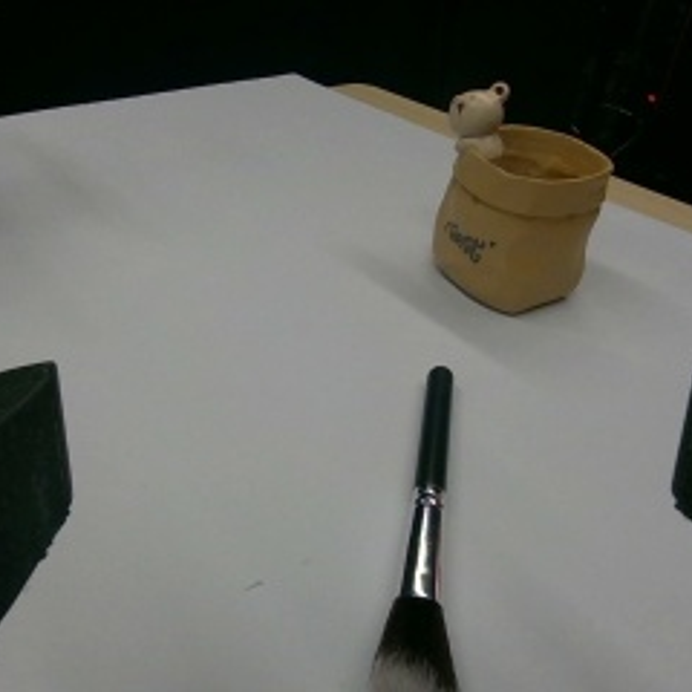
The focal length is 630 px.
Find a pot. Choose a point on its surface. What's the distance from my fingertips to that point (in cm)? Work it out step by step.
Where the fingertips would meet: at (365, 381), depth ≈ 11.2 cm
Pot: at (523, 217), depth ≈ 30.2 cm
Forward = object depth - fingertip depth = 30.2 - 11.2 = 19.0 cm
Right of the fingertips ≈ 9.1 cm
Down from the fingertips ≈ -6.8 cm
Total distance = √(forward² + right² + down²) = √(19.0² + 9.1² + (-6.8)²) = 22.1 cm
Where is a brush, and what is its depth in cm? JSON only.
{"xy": [422, 531], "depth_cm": 21.2}
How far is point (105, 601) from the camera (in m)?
0.200
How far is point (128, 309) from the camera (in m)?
0.330
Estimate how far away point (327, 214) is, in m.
0.431
